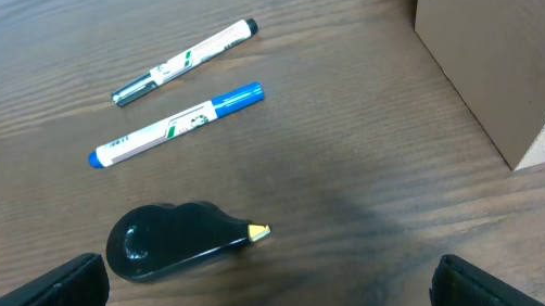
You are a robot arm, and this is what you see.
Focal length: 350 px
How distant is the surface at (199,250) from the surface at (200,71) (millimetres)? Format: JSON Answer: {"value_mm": 166}
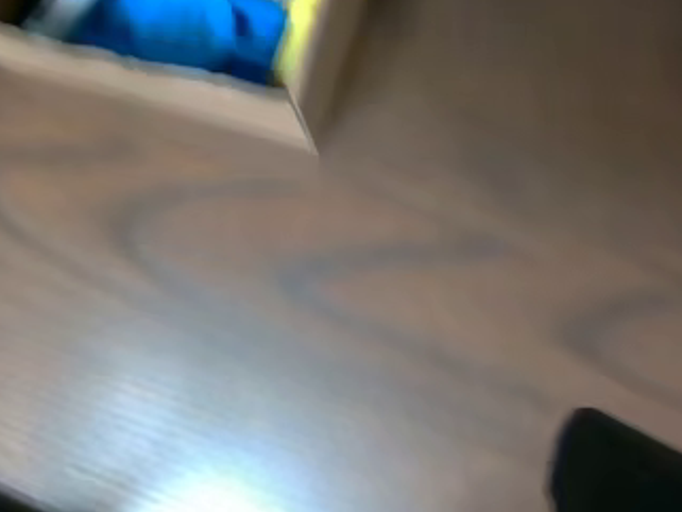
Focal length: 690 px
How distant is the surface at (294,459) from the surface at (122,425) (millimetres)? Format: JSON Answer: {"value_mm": 92}
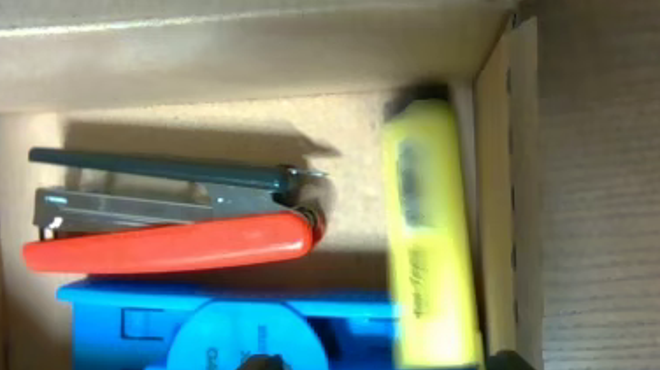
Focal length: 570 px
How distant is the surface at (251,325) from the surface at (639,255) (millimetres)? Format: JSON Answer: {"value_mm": 131}
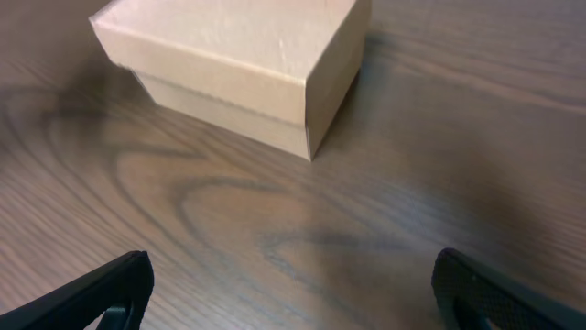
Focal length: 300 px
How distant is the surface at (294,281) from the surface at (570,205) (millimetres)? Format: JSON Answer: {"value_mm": 223}
